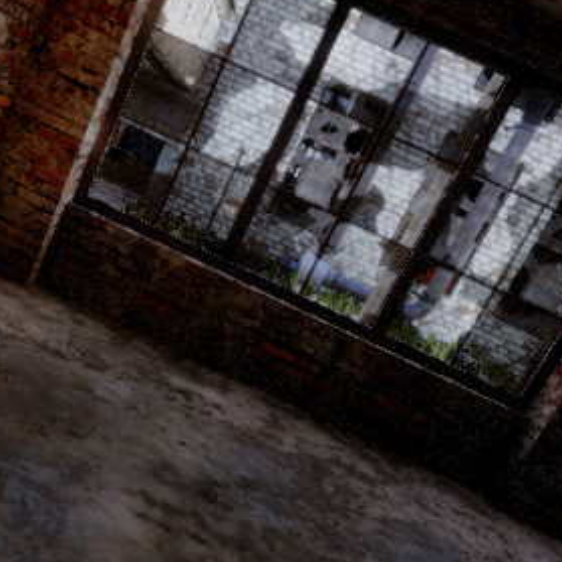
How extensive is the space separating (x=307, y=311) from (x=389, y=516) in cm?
174

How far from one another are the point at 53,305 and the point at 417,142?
21.1 meters

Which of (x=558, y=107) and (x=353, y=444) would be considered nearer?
(x=353, y=444)

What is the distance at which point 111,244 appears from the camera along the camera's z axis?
4889 millimetres

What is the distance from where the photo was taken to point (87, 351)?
407 centimetres

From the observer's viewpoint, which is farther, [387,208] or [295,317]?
[387,208]

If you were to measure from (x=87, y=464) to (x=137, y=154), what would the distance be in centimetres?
3934

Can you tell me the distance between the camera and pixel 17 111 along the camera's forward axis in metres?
4.53

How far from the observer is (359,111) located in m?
41.9

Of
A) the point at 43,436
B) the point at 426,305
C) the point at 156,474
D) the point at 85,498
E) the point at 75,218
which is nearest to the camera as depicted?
the point at 85,498

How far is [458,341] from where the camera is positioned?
2359 centimetres

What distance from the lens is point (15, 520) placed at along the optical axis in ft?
7.04

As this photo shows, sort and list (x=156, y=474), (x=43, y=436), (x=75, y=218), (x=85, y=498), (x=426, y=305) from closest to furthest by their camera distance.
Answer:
(x=85, y=498)
(x=43, y=436)
(x=156, y=474)
(x=75, y=218)
(x=426, y=305)

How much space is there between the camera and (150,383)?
4071mm

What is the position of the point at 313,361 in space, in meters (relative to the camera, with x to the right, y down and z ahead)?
(0.21, 0.65, 5.08)

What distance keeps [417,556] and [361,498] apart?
0.50 meters

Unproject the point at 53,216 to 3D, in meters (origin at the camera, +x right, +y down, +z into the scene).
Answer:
(-1.72, -0.47, 4.65)

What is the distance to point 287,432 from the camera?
4.47 metres

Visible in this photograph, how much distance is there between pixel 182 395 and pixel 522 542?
8.41 feet

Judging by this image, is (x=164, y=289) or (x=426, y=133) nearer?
(x=164, y=289)

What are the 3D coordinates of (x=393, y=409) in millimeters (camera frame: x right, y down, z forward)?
(828, 1025, 5156)

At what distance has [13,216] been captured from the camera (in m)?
4.63

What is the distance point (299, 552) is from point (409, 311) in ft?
69.6
